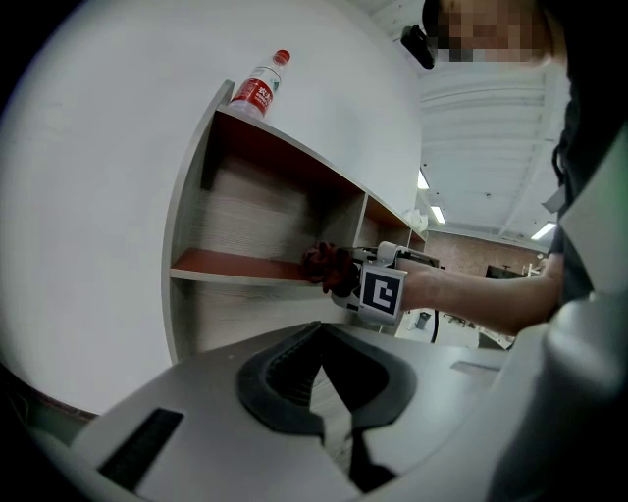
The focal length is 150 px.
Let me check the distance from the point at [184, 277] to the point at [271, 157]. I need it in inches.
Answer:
9.5
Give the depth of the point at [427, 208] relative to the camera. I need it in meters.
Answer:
3.203
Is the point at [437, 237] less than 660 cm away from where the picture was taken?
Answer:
Yes
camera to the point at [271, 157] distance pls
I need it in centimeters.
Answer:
24.2
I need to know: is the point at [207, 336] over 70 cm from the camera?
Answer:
No
